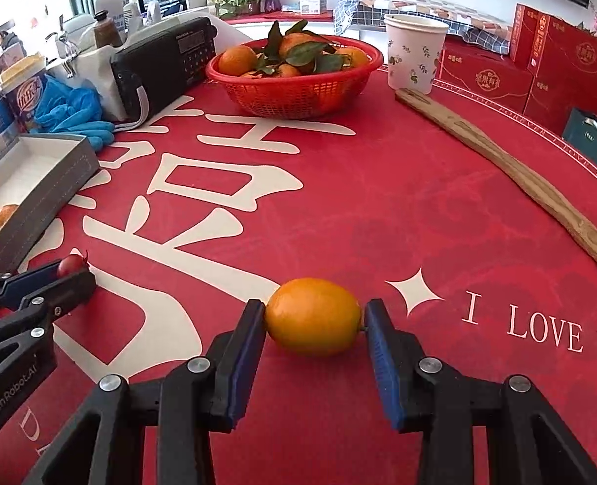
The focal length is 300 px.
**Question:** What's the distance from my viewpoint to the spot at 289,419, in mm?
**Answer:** 109

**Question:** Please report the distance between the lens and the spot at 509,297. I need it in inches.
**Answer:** 5.2

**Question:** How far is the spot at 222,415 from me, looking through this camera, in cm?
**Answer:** 6.3

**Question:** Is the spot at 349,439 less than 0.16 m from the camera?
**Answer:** Yep.

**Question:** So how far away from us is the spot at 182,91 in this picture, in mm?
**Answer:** 318

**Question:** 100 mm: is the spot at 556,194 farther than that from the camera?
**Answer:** Yep.

